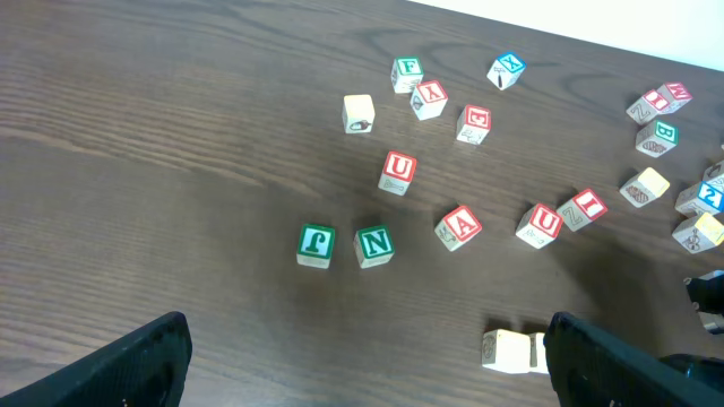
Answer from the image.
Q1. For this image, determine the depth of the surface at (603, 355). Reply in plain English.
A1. The camera is 7.1 centimeters from the surface at (603, 355).

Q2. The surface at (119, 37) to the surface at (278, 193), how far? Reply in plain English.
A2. The distance is about 29.1 centimeters.

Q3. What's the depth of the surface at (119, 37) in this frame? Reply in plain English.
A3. 44.2 centimeters from the camera.

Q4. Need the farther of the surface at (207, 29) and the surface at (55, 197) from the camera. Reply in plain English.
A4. It's the surface at (207, 29).

